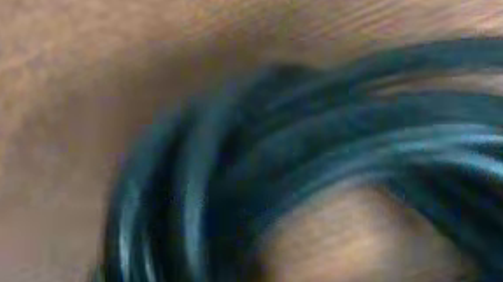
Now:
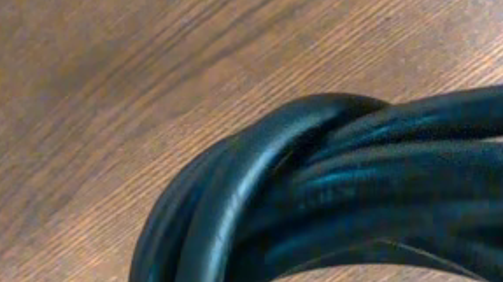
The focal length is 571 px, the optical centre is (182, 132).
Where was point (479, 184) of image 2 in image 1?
on the gripper
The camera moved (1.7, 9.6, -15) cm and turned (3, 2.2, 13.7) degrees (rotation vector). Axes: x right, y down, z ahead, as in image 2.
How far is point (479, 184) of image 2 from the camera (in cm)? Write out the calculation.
Same point in image 1: it moves with the camera, so can't triangulate
Depth ≈ 8.0 cm
